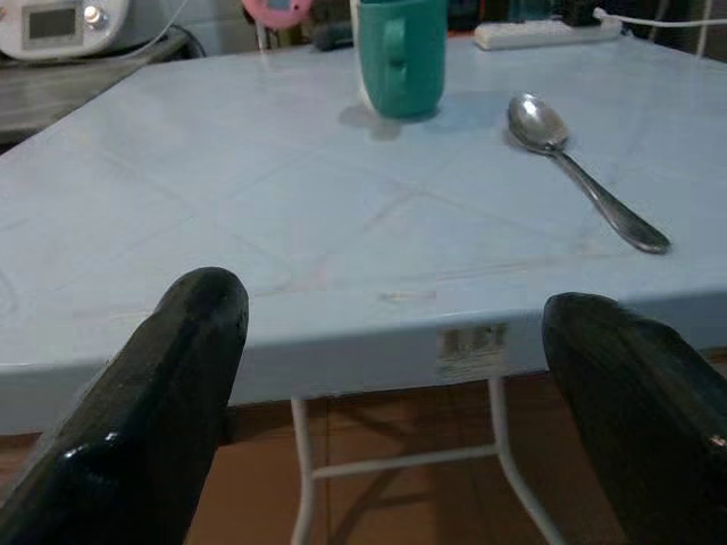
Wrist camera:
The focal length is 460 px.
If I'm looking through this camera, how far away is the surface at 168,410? 63mm.
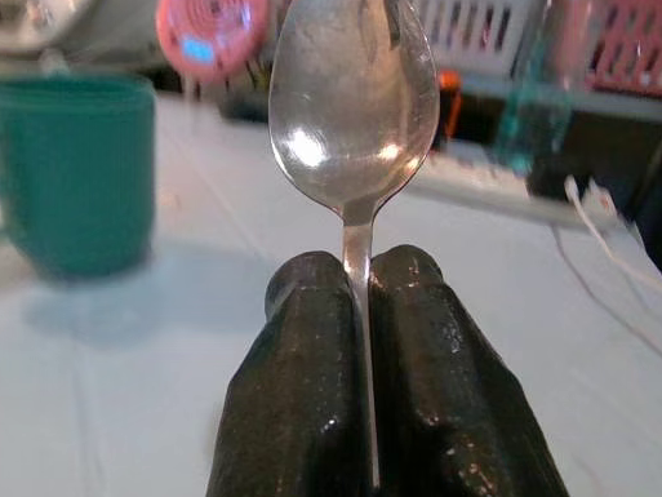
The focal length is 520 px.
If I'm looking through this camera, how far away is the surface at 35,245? 244mm.
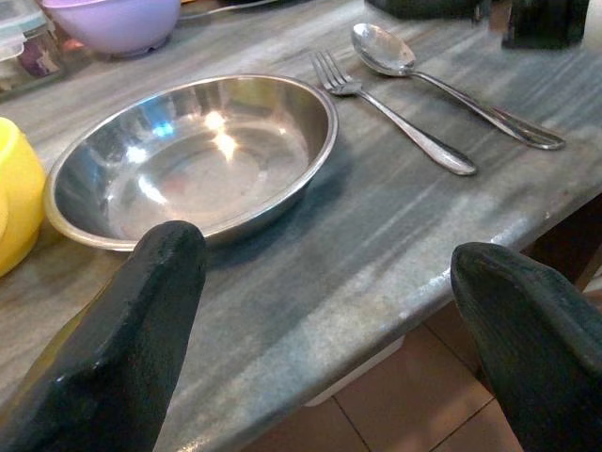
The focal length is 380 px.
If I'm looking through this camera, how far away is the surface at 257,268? 176mm.
